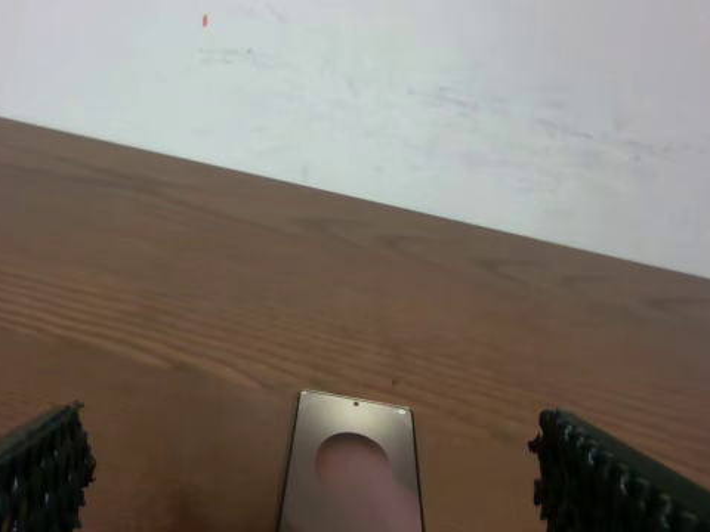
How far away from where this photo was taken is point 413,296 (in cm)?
43.7

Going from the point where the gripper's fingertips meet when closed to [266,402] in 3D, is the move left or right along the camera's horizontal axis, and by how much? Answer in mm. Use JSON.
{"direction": "left", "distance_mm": 49}

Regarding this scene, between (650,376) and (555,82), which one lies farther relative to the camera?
(555,82)

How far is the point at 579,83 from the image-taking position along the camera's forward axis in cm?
54.1

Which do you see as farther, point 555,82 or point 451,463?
point 555,82

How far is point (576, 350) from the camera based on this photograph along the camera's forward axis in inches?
16.68

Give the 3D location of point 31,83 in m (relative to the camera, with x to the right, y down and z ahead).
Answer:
(-0.392, -0.222, 0.554)

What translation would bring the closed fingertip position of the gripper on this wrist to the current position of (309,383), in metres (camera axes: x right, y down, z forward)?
(-0.024, 0.046, 0.229)

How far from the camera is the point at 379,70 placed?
53.8 cm

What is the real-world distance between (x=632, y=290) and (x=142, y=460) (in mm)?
521

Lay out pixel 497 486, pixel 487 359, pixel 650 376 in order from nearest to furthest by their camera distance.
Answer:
1. pixel 497 486
2. pixel 487 359
3. pixel 650 376

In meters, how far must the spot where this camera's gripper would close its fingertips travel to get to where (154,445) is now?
0.204

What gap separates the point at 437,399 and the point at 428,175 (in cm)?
33.6

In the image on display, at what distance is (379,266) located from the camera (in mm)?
468

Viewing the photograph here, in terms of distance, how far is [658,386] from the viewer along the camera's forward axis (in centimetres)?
40.9

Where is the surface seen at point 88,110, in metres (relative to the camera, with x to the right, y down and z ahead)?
(-0.329, -0.193, 0.570)

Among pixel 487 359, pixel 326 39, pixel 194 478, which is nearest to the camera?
pixel 194 478

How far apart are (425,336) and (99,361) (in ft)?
0.788

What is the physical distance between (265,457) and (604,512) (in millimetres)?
219

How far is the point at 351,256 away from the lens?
0.474 m

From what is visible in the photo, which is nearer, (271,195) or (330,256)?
(330,256)

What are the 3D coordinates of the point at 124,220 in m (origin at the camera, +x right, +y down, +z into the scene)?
(-0.215, -0.042, 0.436)

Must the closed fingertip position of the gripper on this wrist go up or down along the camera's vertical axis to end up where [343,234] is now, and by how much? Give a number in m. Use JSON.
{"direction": "up", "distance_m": 0.067}

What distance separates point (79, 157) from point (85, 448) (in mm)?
530

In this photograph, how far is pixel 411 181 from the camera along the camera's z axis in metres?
0.607

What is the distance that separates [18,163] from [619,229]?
2.340 feet

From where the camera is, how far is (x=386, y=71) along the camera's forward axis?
53.8cm
